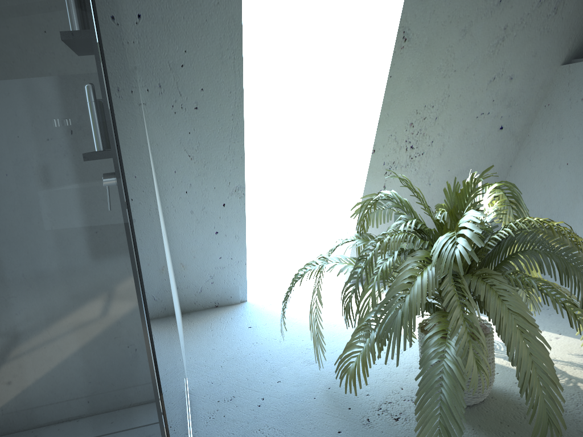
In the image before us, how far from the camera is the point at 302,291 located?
3348 millimetres

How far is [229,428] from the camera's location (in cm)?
189

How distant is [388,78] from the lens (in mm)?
2293

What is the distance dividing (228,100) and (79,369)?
5.11 ft

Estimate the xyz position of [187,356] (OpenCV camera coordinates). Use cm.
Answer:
(-53, 70, 255)

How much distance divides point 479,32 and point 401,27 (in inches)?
15.6

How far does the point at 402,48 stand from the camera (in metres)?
2.20

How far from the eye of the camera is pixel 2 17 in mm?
690

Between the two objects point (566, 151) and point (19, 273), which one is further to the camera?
point (566, 151)

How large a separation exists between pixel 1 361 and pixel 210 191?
72.1 inches

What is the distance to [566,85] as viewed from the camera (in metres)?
2.49

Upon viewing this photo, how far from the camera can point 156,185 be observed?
7.46 feet

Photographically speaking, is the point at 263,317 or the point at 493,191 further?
the point at 263,317

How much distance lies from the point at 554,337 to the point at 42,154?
232cm

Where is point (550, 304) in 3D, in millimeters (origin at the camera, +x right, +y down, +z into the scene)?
(1375, 458, 2683)

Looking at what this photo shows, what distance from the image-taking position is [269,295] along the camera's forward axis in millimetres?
3328

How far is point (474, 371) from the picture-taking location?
138 cm

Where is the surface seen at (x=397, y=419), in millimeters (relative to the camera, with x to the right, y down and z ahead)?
(384, 729, 1834)

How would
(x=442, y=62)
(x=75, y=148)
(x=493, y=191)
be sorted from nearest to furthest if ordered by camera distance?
(x=75, y=148), (x=493, y=191), (x=442, y=62)

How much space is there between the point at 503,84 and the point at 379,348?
5.33 feet

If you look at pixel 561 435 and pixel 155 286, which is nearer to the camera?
pixel 155 286

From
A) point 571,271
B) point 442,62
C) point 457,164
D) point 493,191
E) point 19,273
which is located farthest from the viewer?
point 457,164

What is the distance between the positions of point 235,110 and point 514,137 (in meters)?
1.60
